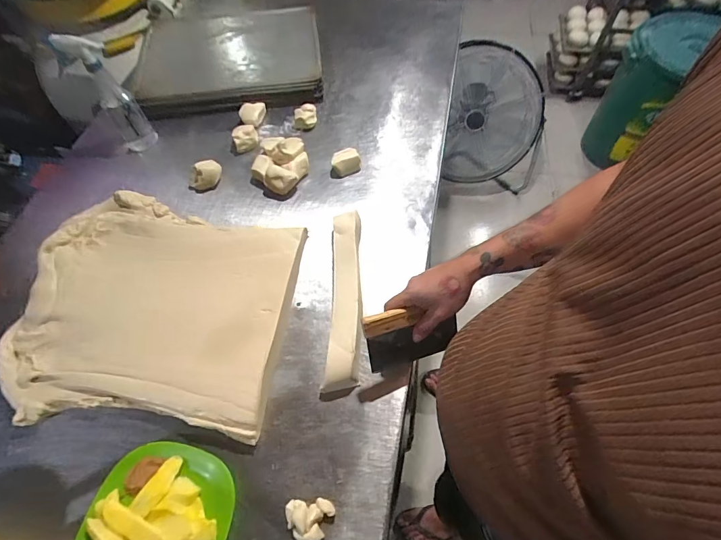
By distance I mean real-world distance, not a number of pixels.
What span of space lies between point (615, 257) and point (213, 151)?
3.021 feet

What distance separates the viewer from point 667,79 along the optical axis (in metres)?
1.505

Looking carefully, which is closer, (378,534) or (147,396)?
(378,534)

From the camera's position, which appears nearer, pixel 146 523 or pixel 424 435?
pixel 146 523

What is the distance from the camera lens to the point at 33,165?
108.5cm

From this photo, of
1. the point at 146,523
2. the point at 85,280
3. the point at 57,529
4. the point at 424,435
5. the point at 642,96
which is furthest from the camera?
the point at 642,96

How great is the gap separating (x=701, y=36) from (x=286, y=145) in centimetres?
172.6

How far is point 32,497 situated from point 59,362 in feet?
0.658

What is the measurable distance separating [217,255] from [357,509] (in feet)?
1.603

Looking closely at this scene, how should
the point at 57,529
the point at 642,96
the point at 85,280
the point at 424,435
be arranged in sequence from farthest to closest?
the point at 642,96, the point at 424,435, the point at 85,280, the point at 57,529

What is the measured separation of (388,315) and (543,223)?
242 mm

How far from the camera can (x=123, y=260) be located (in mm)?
742

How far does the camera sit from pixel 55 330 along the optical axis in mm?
665

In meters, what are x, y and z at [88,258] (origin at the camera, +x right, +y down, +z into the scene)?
(-0.521, -0.022, 0.741)

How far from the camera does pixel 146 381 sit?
615 millimetres

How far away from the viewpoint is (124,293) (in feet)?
2.327

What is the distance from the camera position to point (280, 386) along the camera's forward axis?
2.059ft

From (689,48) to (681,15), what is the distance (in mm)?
125

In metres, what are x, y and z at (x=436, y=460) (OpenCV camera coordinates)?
(0.261, 0.648, 1.300)

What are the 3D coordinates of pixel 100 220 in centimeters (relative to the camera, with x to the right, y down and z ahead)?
(-52.9, -10.1, 78.5)

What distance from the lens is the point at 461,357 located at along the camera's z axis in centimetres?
42.5

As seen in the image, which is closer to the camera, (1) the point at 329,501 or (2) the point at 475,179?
(1) the point at 329,501

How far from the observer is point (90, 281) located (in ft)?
2.344
